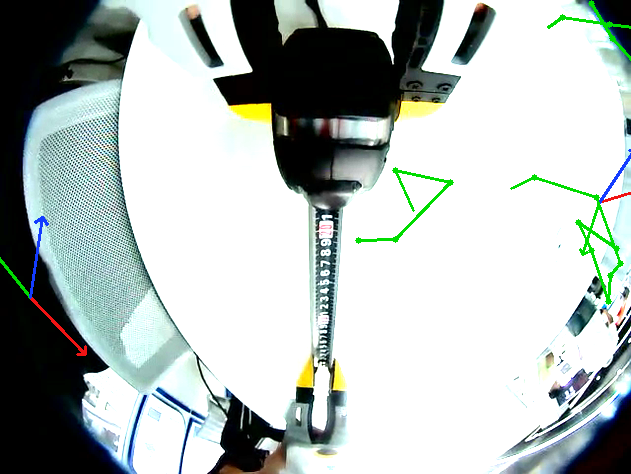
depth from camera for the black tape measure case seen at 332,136 7.1 cm
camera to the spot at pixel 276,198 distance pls 15.5 cm
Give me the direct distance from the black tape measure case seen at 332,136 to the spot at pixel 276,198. 9.4 cm
